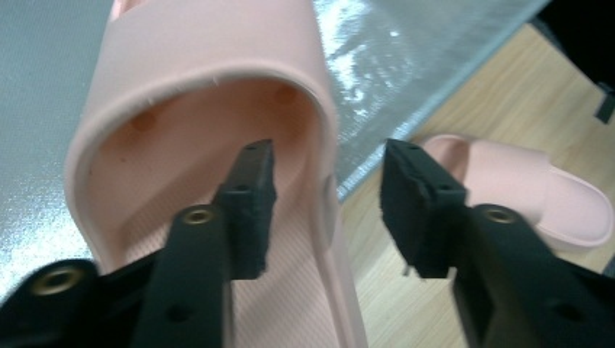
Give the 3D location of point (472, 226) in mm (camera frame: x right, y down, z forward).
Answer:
(39, 12, 74)

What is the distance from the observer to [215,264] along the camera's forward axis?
0.061 m

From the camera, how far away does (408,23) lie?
19.1 cm

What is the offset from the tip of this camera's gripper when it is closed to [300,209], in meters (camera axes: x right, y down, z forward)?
(-0.008, 0.022, 0.050)

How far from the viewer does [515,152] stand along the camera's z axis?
31.9 centimetres

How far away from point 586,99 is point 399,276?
1.189 feet

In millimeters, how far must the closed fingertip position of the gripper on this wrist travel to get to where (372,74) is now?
95

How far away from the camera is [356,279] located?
13.19 inches

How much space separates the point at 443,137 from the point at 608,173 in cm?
24.8

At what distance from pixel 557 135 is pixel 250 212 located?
1.563ft

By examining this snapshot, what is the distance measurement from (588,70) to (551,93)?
0.171m

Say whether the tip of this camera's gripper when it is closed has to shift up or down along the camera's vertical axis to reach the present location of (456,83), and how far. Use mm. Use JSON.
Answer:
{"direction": "up", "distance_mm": 47}

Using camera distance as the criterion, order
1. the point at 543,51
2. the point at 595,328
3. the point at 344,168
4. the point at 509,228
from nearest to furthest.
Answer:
the point at 595,328
the point at 509,228
the point at 344,168
the point at 543,51

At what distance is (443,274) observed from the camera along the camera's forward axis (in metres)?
0.088

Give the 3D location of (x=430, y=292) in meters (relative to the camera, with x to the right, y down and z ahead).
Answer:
(0.134, 0.129, 0.342)

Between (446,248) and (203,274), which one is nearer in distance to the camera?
(203,274)

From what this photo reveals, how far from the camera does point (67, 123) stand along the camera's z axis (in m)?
0.303

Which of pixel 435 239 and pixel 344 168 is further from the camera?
pixel 344 168

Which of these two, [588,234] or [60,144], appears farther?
[588,234]

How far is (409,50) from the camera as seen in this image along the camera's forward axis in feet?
0.607

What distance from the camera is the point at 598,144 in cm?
41.3

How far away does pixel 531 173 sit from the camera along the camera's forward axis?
300mm

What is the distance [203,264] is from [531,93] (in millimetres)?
494

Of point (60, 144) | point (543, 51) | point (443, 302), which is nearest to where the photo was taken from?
point (60, 144)

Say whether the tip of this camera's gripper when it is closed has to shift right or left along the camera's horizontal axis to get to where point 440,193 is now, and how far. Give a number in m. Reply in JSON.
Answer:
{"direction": "right", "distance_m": 0.029}

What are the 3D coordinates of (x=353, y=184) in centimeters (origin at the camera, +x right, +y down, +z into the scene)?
(2.3, 0.5, 15.9)

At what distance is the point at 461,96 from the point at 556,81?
146mm
